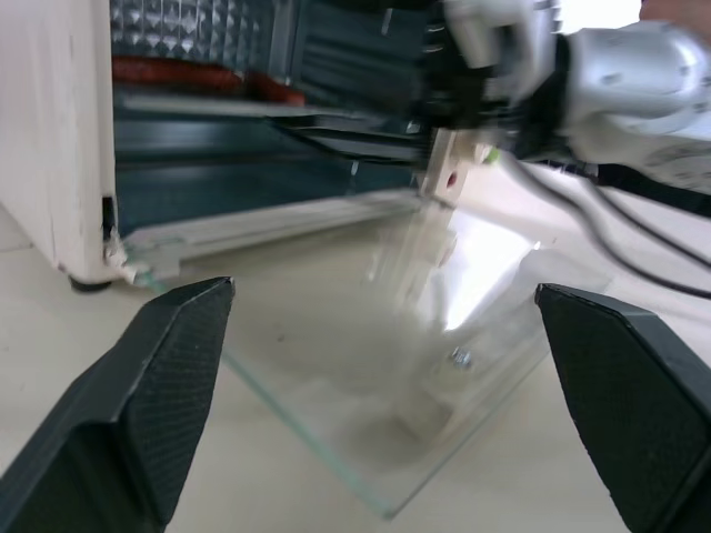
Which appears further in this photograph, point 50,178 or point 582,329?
point 50,178

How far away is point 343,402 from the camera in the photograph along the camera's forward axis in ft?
0.57

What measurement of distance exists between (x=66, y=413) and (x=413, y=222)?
32.9 centimetres

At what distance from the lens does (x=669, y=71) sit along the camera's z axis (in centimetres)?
20.4

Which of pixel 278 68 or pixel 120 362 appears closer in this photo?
pixel 120 362

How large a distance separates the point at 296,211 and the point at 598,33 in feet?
0.58

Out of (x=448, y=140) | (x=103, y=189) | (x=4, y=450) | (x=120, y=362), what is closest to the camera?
(x=120, y=362)

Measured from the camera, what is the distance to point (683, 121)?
0.680ft

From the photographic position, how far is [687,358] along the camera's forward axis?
64 millimetres

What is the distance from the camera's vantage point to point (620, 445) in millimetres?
71

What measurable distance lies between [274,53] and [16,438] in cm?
45.0

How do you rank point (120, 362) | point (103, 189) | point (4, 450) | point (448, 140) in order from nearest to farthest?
1. point (120, 362)
2. point (4, 450)
3. point (103, 189)
4. point (448, 140)

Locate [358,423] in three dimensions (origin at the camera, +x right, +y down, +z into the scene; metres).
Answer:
(0.001, 0.059, 0.166)

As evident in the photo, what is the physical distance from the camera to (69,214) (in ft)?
0.61

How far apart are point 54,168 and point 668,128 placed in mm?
282

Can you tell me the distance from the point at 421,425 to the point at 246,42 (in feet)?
1.46

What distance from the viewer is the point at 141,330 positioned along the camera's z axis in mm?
70

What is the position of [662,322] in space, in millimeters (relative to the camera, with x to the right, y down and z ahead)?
(51, 9, 72)

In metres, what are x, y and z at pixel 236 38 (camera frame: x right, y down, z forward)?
(-0.126, -0.243, 0.458)

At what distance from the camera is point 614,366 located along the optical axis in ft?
0.24

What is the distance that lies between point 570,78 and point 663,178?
0.256 ft

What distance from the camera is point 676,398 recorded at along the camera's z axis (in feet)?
0.20

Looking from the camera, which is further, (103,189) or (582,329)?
(103,189)
